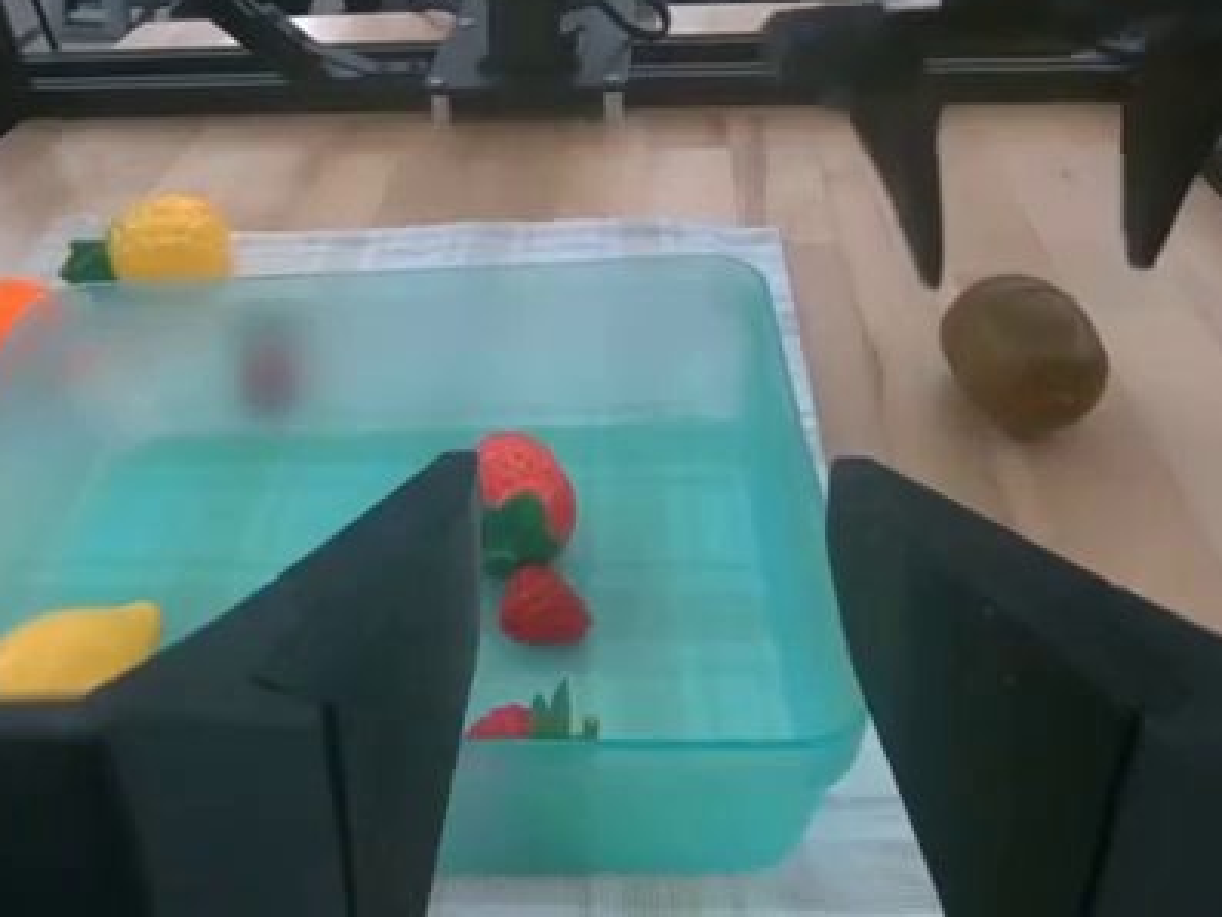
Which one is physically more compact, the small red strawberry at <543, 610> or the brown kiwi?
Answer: the small red strawberry
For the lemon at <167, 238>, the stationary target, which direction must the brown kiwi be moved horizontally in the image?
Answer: left
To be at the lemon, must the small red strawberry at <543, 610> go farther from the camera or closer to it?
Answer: farther
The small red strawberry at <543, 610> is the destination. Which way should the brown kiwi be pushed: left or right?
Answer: left
